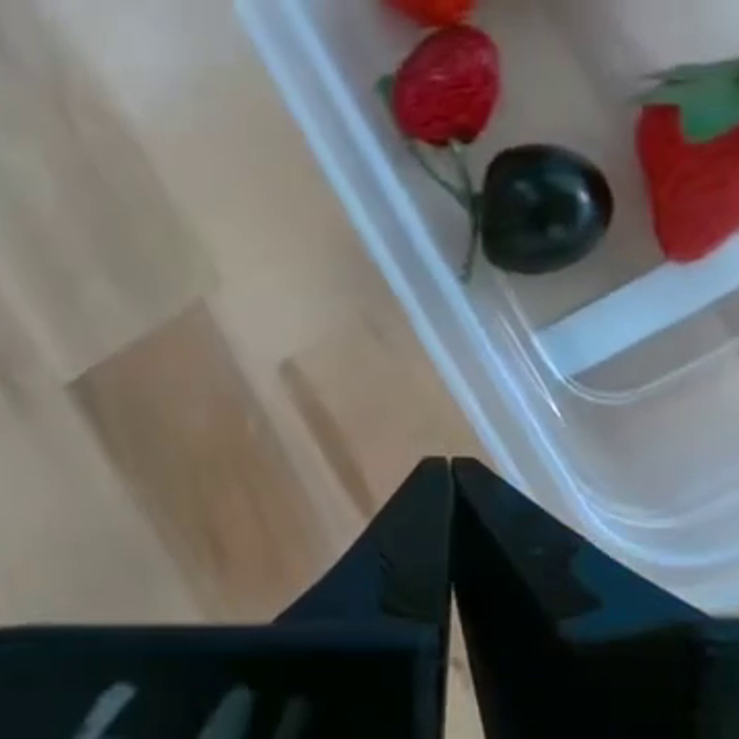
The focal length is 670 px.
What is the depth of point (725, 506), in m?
0.148
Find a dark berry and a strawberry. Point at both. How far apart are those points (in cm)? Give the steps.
Dark berry: at (547, 206), depth ≈ 13.2 cm
Strawberry: at (731, 169), depth ≈ 12.7 cm
Offset across the image ≈ 3.5 cm
Depth offset = 13.2 - 12.7 = 0.5 cm
Total distance = sqrt(offset across the image^2 + depth offset^2) = sqrt(3.5^2 + 0.5^2) = 3.5 cm
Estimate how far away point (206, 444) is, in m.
0.152
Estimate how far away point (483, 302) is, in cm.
14.8
